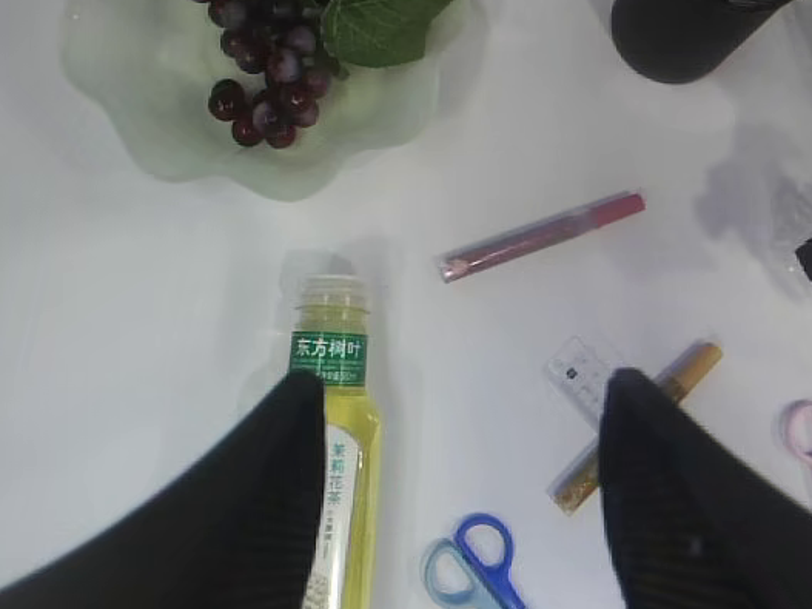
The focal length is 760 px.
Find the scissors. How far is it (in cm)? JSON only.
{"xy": [492, 595], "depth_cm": 41.7}
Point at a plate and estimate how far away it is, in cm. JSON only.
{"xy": [144, 54], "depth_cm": 44.9}
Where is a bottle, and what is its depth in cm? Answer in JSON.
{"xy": [332, 332], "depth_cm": 39.2}
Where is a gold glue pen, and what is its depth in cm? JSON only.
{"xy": [581, 478], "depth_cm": 43.3}
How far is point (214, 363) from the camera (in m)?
0.433
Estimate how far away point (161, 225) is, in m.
0.445
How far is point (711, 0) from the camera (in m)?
0.392
